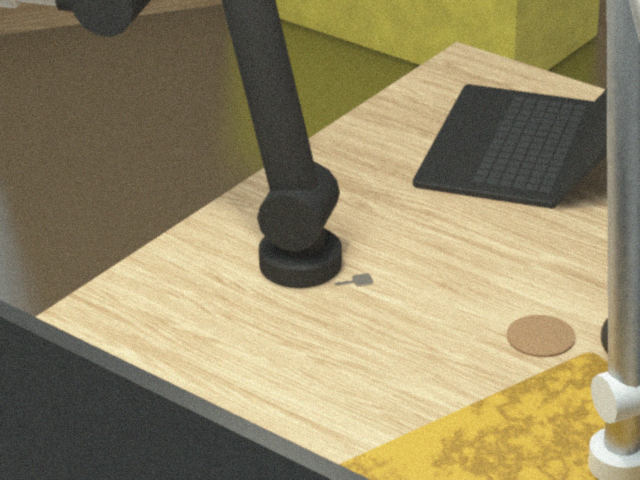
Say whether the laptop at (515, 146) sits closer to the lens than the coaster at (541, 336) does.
No
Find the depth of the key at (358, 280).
237cm
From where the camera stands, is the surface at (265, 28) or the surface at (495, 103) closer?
The surface at (265, 28)
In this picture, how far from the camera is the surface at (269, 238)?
234cm
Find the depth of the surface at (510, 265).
240cm
